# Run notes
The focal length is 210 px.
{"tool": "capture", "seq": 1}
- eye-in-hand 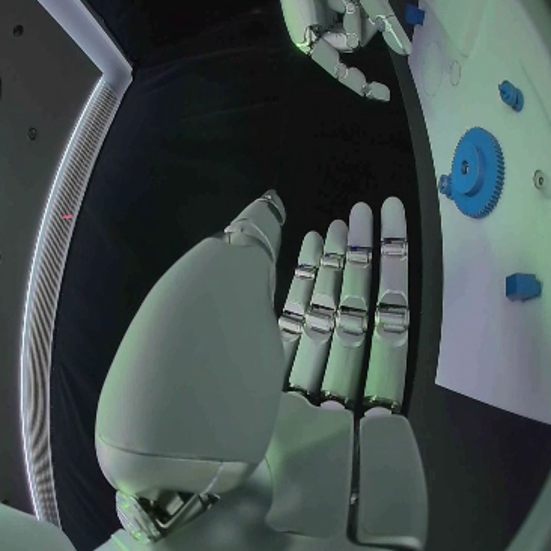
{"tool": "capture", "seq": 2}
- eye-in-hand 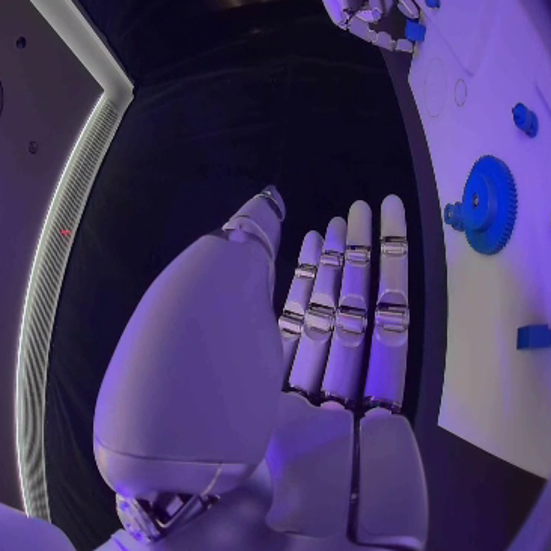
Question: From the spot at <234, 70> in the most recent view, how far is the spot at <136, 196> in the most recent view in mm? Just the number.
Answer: 774

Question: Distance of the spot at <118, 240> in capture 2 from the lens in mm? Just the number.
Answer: 742

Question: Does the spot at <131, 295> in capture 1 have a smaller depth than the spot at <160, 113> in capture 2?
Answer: yes

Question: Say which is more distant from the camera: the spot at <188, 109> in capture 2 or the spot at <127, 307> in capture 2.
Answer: spot at <188, 109> in capture 2

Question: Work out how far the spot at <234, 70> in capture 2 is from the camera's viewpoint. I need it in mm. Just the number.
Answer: 906

